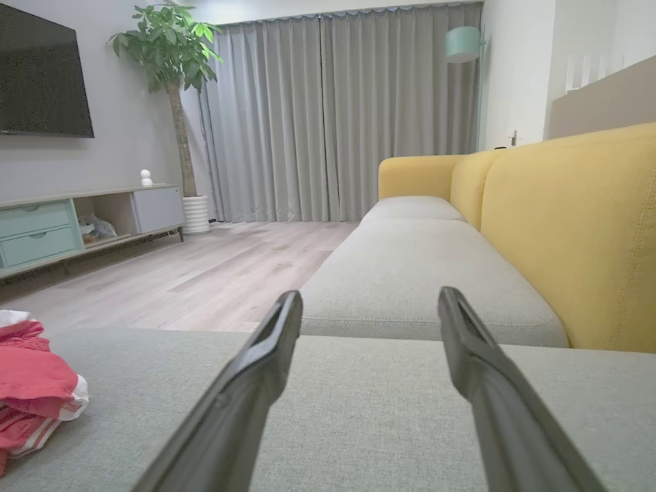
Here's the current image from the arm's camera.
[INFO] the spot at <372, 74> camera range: 3478 millimeters
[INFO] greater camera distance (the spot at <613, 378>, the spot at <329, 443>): the spot at <613, 378>
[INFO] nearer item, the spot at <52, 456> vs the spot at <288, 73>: the spot at <52, 456>
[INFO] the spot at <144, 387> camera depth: 388 millimeters
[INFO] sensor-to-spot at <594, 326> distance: 526 millimeters
